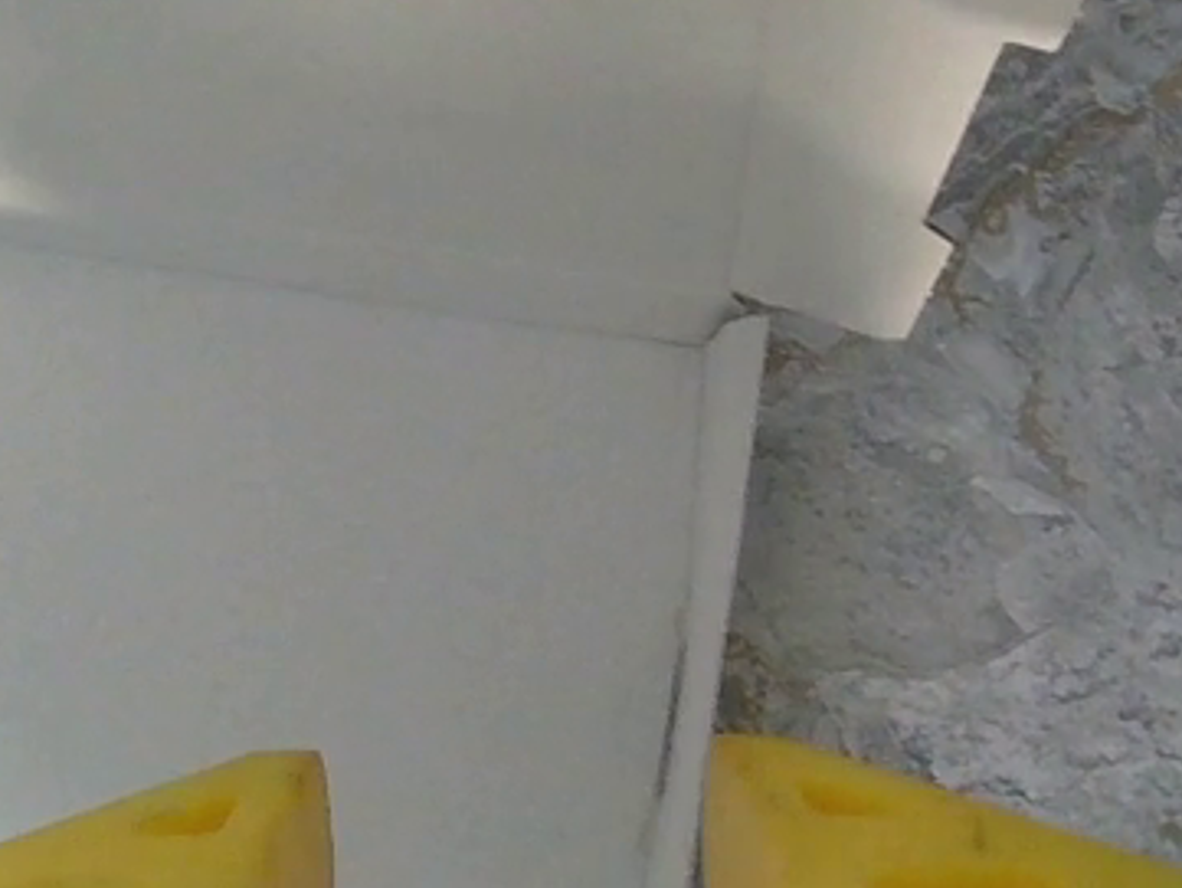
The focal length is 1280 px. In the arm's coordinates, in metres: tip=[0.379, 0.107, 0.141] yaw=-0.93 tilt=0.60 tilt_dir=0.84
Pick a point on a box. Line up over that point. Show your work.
Box: pixel (148, 447)
Spot straight below the gripper: (616, 633)
Error right in the image ≈ -0.085 m
Error up in the image ≈ 0.033 m
Image right, in the arm's axes = (cos(yaw), sin(yaw)) = (cos(-0.93), sin(-0.93)) = (0.598, -0.802)
Image up, in the arm's axes = (-sin(yaw), cos(yaw)) = (0.802, 0.598)
Move = error right * image right + error up * image up = -0.085 * (0.598, -0.802) + 0.033 * (0.802, 0.598) = (-0.024, 0.088) m
Target = tip + move = (0.379, 0.107) + (-0.024, 0.088) = (0.355, 0.195) m
Length of the move = sqrt((-0.024)^2 + 0.088^2) = 0.091 m
Lined up to begin with (within 0.02 m)? 0.091 >= 0.02, so no
